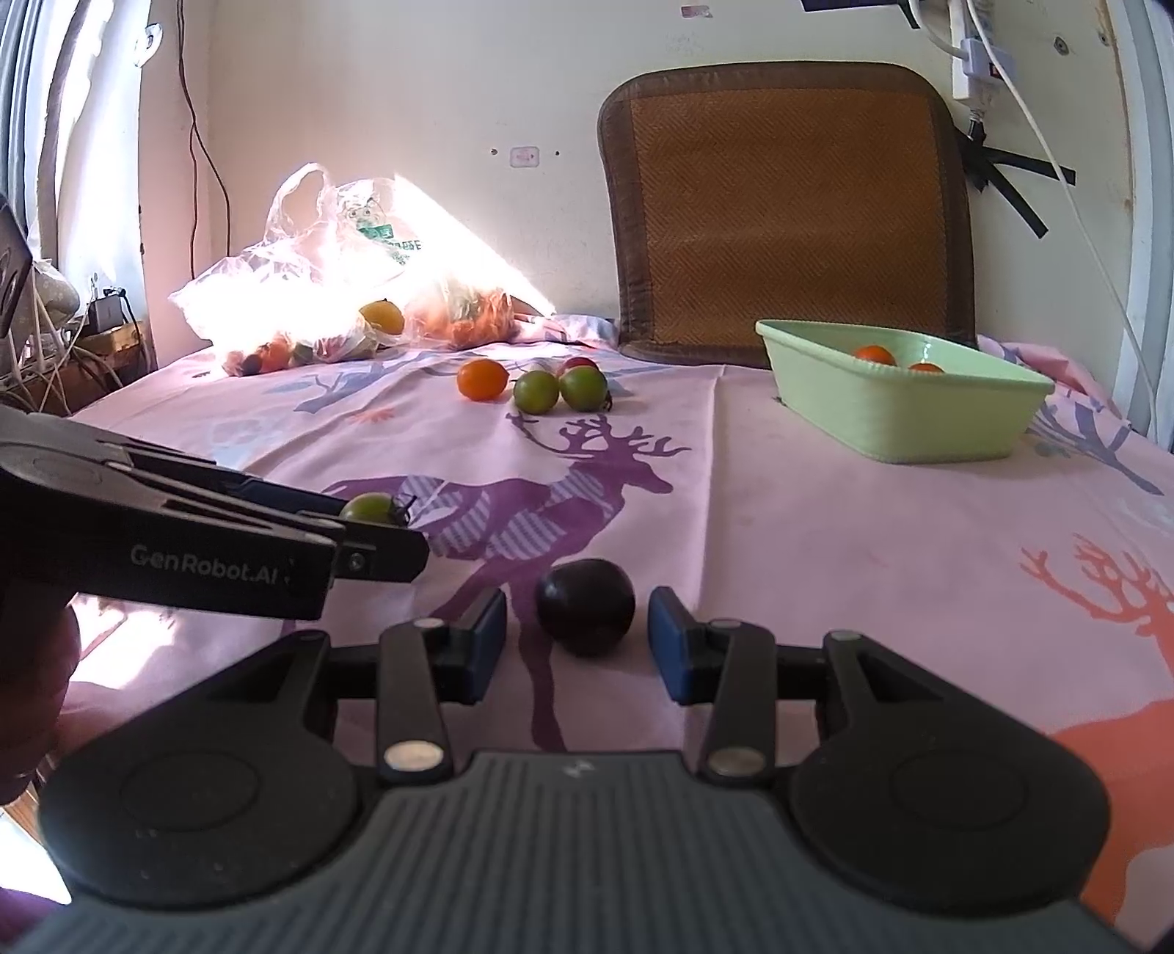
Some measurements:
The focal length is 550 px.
If the camera had to face the light green basket at <894, 415> squarely, which way would it rotate, left or right?
(A) left
(B) right

B

Ranked by vertical place in the image, with rank 1 nearest the top edge, which of the round dark purple fruit at <585, 601> or the orange tomato at <483, 379> has the higher-numbered rank?
(A) the orange tomato
(B) the round dark purple fruit

B

